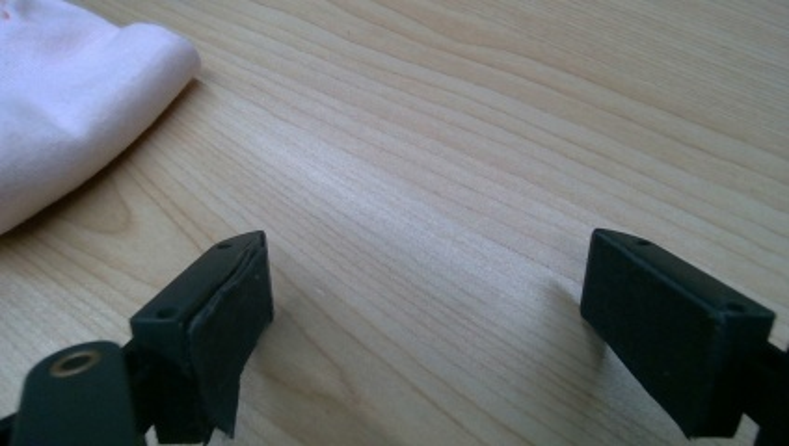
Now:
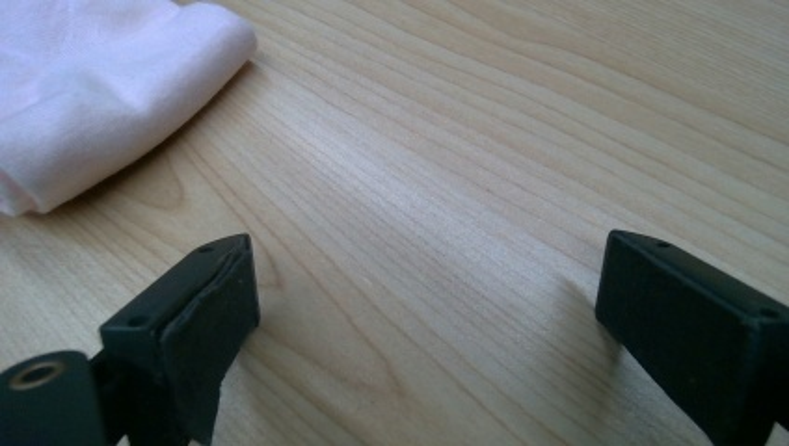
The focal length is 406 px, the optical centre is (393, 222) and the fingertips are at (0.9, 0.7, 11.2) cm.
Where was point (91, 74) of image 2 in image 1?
[23, 101]
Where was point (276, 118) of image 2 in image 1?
[223, 134]
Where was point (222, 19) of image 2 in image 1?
[162, 38]
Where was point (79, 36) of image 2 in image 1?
[11, 63]
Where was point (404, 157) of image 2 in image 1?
[352, 164]
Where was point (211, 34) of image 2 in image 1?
[150, 54]
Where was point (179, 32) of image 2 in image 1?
[118, 54]
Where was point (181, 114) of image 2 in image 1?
[123, 136]
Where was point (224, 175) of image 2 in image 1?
[171, 195]
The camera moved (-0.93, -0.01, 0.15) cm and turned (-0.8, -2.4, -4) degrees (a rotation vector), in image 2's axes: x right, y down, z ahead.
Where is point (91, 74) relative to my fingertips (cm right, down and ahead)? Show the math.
Match in image 1: (23, 101)
Lens distortion: small
With the camera's turn undone = (23, 101) rotated by (0.8, 2.4, 4) degrees = (60, 75)
Shift in x = 60 − 91 = -31 px
Pixels from centre = 60 − 393 = -333 px
Depth = (focal length × move right − pixels from centre × move ahead) ÷ shift = (406 × (-0.93) − (-333) × 0.15) ÷ (-31) = (-377.58 − (-49.95)) ÷ (-31) = -327.63 ÷ (-31) = 10.6 cm
Right of the camera = (x − centre x) × depth ÷ focal length = (91 − 393) × 10.6 ÷ 406 = -7.9 cm
Down from the camera = (y − centre y) × depth ÷ focal length = (74 − 222) × 10.6 ÷ 406 = -3.9 cm
Offset = (right, down, depth) − fingertips = (-7.9, -3.9, 10.6) − (0.9, 0.7, 11.2) = (-8.8, -4.6, -0.6) cm
Would the fingertips close on that exact spot? no
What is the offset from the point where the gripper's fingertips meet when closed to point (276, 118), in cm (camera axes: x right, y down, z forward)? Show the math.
Match in image 1: (223, 134)
Lens distortion: small
With the camera's turn undone = (223, 134) rotated by (0.8, 2.4, 4) degrees = (249, 119)
Shift in x = 249 − 276 = -27 px
Pixels from centre = 249 − 393 = -144 px
Depth = (focal length × move right − pixels from centre × move ahead) ÷ shift = (406 × (-0.93) − (-144) × 0.15) ÷ (-27) = (-377.58 − (-21.6)) ÷ (-27) = -355.98 ÷ (-27) = 13.2 cm
Right of the camera = (x − centre x) × depth ÷ focal length = (276 − 393) × 13.2 ÷ 406 = -3.8 cm
Down from the camera = (y − centre y) × depth ÷ focal length = (118 − 222) × 13.2 ÷ 406 = -3.4 cm
Offset = (right, down, depth) − fingertips = (-3.8, -3.4, 13.2) − (0.9, 0.7, 11.2) = (-4.7, -4.1, 2.0) cm
Would the fingertips close on that exact spot? no
